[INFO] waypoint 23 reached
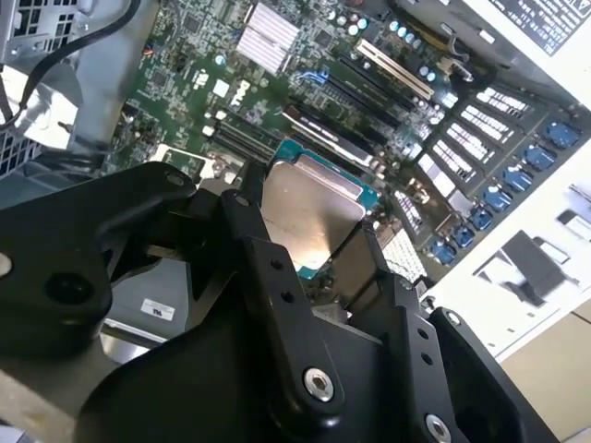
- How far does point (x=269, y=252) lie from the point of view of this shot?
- roughly 8.9 cm
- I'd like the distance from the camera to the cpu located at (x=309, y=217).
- roughly 14.2 cm
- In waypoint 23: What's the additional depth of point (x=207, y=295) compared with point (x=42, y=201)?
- roughly 2.0 cm
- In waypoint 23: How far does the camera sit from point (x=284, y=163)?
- roughly 13.4 cm
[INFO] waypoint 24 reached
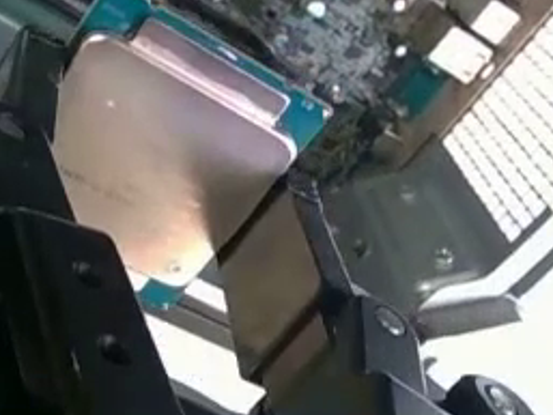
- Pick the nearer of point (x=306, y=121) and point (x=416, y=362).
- point (x=416, y=362)
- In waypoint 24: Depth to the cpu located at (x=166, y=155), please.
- roughly 13.7 cm
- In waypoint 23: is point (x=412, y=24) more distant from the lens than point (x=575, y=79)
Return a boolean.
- true
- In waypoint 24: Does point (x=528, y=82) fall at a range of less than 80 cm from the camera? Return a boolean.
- true
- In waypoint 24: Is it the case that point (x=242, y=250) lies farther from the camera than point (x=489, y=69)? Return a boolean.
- false
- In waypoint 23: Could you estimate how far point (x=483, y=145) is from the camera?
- roughly 30.9 cm
